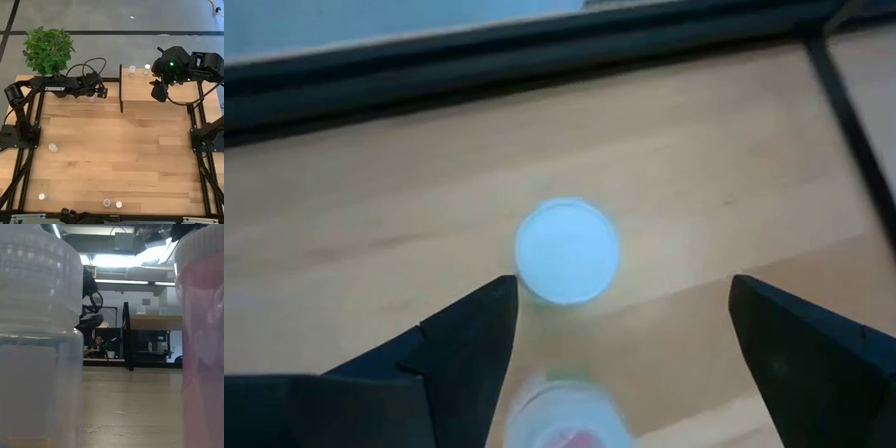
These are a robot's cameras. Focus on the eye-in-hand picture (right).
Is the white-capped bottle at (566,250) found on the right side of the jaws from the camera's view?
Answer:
no
